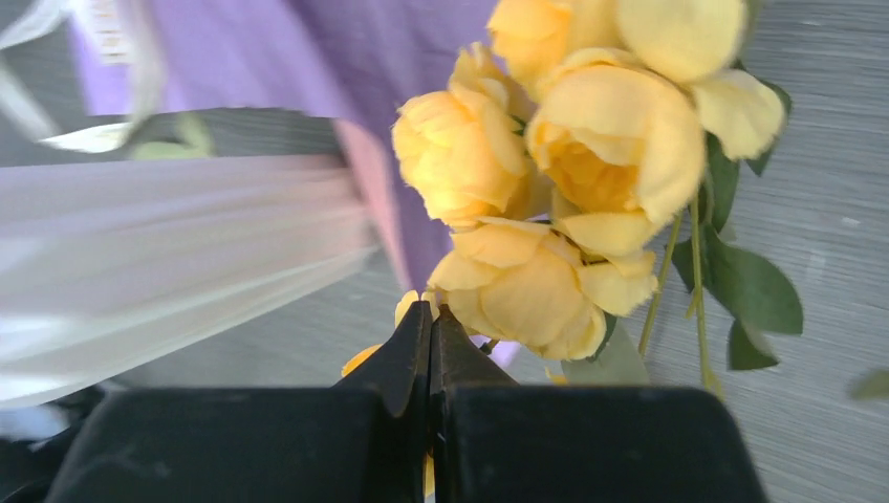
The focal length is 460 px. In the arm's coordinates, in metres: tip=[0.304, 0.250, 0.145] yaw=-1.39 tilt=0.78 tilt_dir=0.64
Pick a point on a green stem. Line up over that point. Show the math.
Green stem: pixel (674, 236)
Spot straight below the gripper: (522, 248)
Error right in the image ≈ 0.080 m
Error up in the image ≈ 0.012 m
Image right, in the arm's axes = (cos(yaw), sin(yaw)) = (cos(-1.39), sin(-1.39)) = (0.180, -0.984)
Image up, in the arm's axes = (-sin(yaw), cos(yaw)) = (0.984, 0.180)
Move = error right × image right + error up × image up = 0.080 × (0.180, -0.984) + 0.012 × (0.984, 0.180) = (0.026, -0.077) m
Goal = tip + move = (0.304, 0.250) + (0.026, -0.077) = (0.330, 0.173) m
Distance to move = √(0.026² + (-0.077)²) = 0.081 m
Lined up before moving (within 0.02 m)? 0.081 ≥ 0.02, so no
